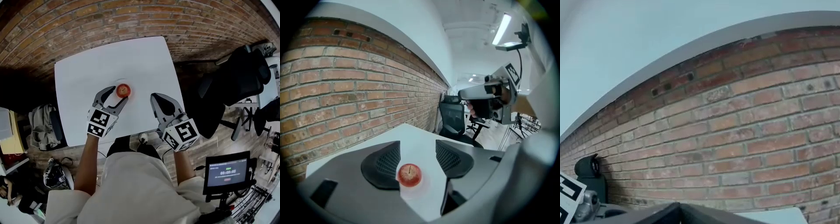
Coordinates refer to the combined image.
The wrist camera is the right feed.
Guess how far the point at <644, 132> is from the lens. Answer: 0.60 metres
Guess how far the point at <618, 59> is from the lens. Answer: 0.52 metres
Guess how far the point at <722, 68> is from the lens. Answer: 0.51 metres
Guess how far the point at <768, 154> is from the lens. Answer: 0.42 metres
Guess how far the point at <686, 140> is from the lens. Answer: 0.53 metres
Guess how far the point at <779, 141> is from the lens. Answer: 0.42 metres
